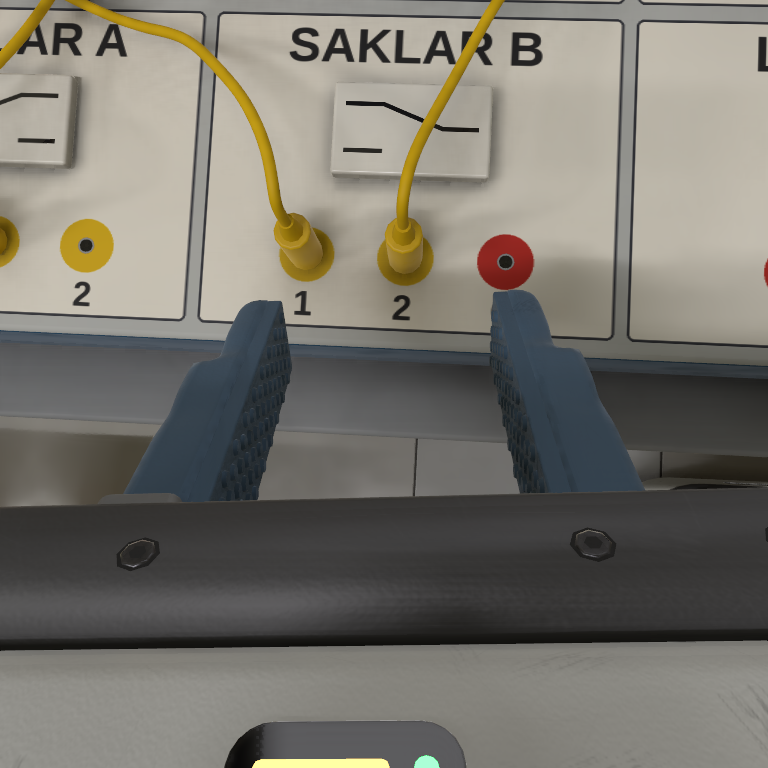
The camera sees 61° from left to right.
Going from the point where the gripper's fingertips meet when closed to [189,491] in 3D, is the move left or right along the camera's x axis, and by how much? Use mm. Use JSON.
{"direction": "left", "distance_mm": 31}

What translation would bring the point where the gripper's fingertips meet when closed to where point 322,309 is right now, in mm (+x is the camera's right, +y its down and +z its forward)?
(-25, -15, 84)

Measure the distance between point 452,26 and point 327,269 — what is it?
0.349 feet

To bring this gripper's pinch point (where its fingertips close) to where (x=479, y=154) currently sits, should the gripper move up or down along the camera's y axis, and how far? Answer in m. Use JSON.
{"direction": "up", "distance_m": 0.072}

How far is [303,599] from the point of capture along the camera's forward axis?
0.217 ft

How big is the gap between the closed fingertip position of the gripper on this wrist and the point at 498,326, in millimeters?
30

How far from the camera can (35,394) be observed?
308 millimetres

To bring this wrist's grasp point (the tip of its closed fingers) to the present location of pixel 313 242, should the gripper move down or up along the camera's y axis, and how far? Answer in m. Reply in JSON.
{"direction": "up", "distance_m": 0.036}

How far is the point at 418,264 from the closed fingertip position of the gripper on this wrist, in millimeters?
84

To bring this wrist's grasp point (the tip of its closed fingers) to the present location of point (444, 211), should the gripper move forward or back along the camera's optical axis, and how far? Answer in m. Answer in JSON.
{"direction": "forward", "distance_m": 0.084}

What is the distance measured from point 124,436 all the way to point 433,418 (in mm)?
950

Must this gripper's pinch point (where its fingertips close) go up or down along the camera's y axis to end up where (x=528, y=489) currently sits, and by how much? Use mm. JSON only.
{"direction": "down", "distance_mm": 32}

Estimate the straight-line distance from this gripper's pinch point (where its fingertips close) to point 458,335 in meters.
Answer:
0.09

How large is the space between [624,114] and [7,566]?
0.824ft

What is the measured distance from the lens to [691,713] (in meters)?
0.05

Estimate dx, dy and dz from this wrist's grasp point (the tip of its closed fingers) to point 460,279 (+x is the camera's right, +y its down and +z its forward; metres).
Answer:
(0.028, -0.026, 0.082)

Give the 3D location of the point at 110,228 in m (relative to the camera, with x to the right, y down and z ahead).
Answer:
(-0.107, -0.061, 0.253)

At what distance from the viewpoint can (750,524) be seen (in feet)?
0.23

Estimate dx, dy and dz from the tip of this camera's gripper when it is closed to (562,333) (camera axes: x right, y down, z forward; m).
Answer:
(0.066, -0.005, 0.079)

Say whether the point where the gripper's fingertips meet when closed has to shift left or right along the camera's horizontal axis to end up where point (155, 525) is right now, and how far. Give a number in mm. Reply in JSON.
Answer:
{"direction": "left", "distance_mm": 28}
